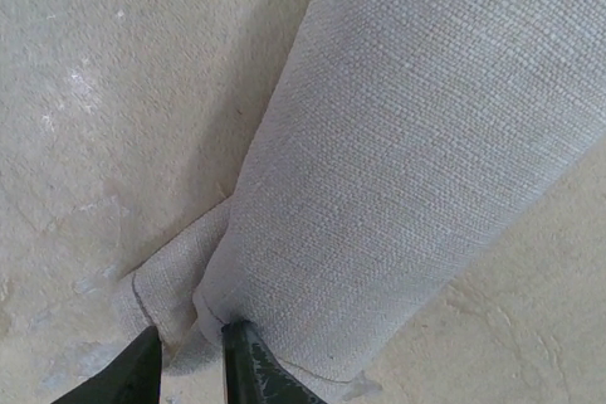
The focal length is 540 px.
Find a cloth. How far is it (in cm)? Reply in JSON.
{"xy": [485, 44], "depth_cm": 10.4}
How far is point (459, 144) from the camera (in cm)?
11.5
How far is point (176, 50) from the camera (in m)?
0.13
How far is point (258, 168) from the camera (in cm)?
13.1
